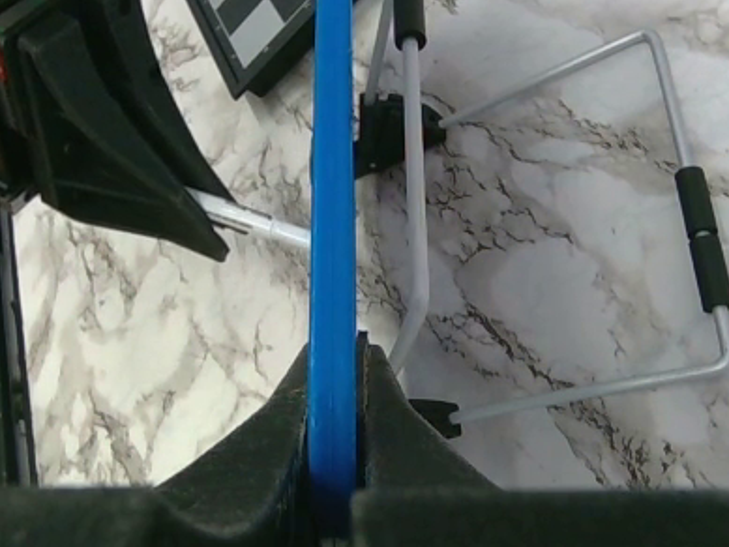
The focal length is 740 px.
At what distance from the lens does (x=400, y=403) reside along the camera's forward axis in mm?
109

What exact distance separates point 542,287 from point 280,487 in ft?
0.767

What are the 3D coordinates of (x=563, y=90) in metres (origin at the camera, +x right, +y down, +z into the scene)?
(0.088, -0.081, 0.323)

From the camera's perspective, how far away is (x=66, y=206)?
1.079ft

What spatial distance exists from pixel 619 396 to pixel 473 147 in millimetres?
136

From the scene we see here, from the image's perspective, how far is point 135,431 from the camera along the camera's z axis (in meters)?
0.426

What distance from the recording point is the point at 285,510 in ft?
0.236

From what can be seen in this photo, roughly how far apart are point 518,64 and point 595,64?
39 millimetres

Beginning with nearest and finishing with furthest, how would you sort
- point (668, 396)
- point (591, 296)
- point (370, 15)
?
point (668, 396), point (591, 296), point (370, 15)

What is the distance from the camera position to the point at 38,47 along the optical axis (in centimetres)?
25.7

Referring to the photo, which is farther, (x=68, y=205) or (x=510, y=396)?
(x=68, y=205)

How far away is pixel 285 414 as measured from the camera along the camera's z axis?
10.6 centimetres

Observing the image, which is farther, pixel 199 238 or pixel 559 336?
pixel 199 238

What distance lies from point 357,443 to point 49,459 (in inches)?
17.10

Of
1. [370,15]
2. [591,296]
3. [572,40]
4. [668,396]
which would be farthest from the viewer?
[370,15]

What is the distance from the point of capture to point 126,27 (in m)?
0.290

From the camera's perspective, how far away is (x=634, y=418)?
0.854 ft

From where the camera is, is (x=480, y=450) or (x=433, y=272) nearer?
(x=480, y=450)

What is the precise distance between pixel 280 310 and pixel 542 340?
14.9 centimetres

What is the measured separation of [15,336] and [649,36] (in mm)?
472

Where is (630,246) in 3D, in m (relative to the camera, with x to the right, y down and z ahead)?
(0.103, -0.011, 0.282)

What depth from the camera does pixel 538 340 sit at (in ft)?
0.958

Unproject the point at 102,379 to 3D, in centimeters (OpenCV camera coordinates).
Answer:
(-16.4, 6.6, 46.3)
